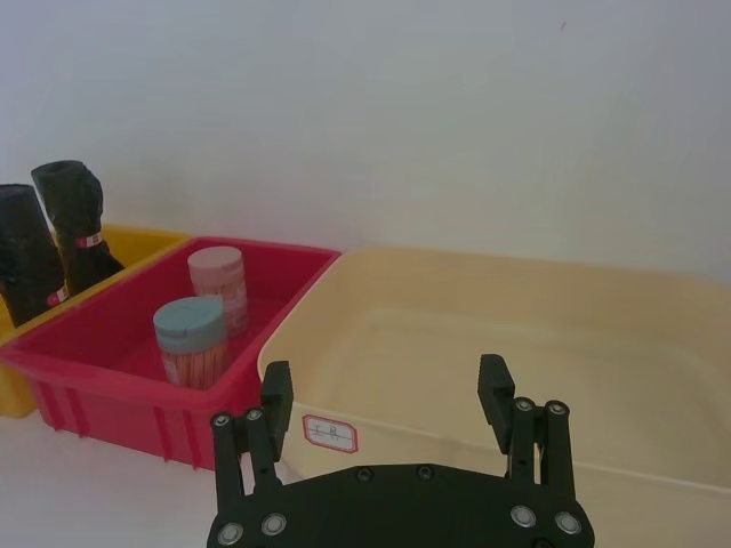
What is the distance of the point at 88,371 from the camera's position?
289 mm

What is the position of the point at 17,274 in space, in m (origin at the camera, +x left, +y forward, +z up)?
(0.287, 0.365, 0.000)

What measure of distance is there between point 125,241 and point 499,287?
0.432 metres

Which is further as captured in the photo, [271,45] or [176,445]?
[271,45]

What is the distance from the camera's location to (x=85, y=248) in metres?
0.442

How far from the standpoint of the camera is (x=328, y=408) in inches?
14.28

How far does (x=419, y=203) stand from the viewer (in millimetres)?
447

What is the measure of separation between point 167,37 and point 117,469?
0.395m

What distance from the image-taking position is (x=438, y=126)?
41.1cm

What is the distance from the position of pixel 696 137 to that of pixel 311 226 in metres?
0.353

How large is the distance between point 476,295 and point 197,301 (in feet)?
0.882

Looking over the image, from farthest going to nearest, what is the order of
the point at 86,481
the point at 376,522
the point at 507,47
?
1. the point at 507,47
2. the point at 86,481
3. the point at 376,522

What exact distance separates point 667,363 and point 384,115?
13.65 inches

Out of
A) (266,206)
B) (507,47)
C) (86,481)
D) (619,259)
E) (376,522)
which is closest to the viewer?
(376,522)

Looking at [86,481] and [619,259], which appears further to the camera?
[619,259]

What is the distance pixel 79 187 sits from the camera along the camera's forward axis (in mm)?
417

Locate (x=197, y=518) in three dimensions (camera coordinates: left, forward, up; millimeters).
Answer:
(106, 276, -152)

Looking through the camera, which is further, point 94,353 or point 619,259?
point 619,259

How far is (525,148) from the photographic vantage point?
398 millimetres

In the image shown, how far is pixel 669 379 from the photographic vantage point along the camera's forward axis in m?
0.389

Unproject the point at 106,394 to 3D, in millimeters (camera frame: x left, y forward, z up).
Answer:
(163, 279, -76)

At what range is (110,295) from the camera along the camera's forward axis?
1.276 ft

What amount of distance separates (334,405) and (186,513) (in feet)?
0.424
